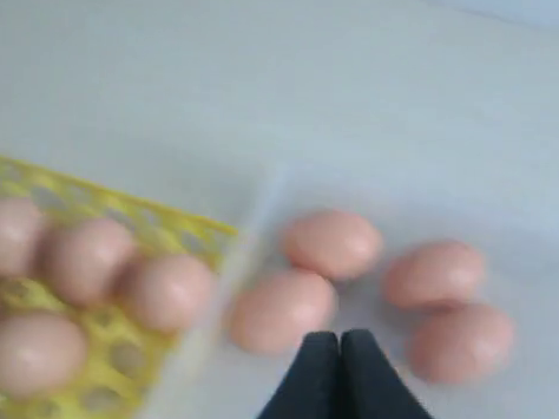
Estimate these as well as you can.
Left of the end effector or right of it, where's the brown egg at (462, 344)?
A. left
B. right
B
What's the approach-axis offset to the brown egg at (462, 344) from the fingertips?
A. 153 mm
B. 70 mm
A
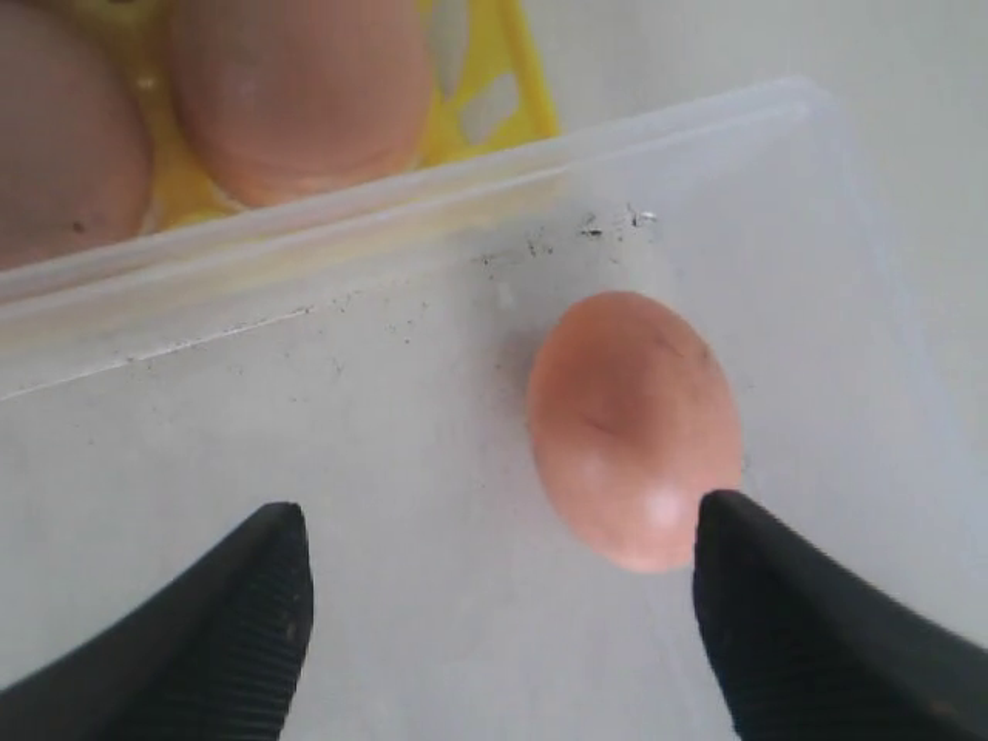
Left of the end effector or right of it, where's the brown egg at (633, 417)?
A. right
B. left
A
What's the approach-axis offset to the brown egg at (633, 417) from the fingertips?
A. 15 mm
B. 30 mm
B
